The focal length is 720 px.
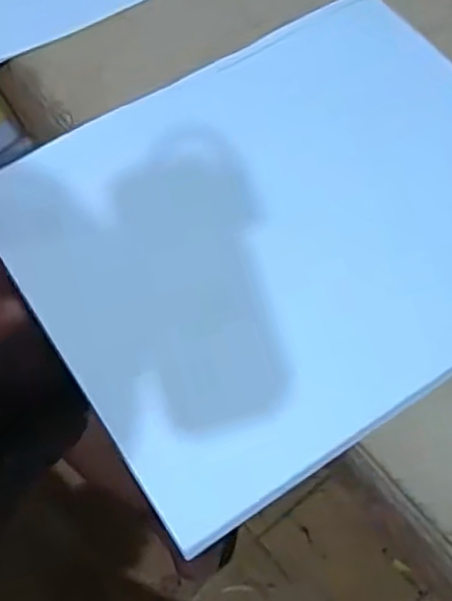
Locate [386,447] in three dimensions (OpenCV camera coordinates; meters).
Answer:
(0.072, 0.067, 0.332)

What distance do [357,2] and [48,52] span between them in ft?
0.62

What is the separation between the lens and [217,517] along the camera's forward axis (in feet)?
1.00

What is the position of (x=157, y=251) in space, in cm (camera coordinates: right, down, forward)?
(-3.5, -2.4, 35.5)

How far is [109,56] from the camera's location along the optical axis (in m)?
0.45

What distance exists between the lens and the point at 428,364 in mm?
339

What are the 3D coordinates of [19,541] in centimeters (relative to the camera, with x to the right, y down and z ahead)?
(-27.9, 32.3, 94.4)

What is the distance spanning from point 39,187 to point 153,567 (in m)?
0.72

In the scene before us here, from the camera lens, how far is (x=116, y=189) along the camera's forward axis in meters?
0.37

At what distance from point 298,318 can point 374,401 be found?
0.170 feet

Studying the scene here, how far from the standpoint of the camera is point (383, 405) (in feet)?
1.08

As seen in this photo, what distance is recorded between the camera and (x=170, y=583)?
3.121ft

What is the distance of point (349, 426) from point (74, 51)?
282mm

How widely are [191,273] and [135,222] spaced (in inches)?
1.58

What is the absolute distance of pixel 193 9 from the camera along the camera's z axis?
457mm

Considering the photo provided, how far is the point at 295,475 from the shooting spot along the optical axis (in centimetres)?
31.3

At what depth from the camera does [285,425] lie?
0.32m
